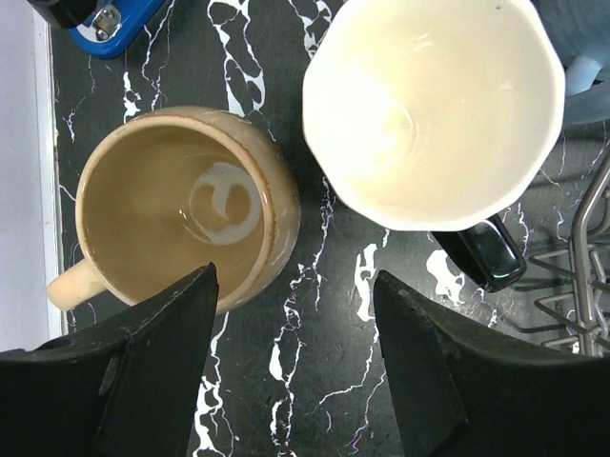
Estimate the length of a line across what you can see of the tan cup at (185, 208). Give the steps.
Real size ≈ 9.6 cm
Endpoints: (76, 207), (299, 211)
Size in pixels = √((299 - 76)² + (211 - 207)²) = 223 px
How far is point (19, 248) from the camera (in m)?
0.255
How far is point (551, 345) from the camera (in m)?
0.242
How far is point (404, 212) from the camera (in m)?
0.128
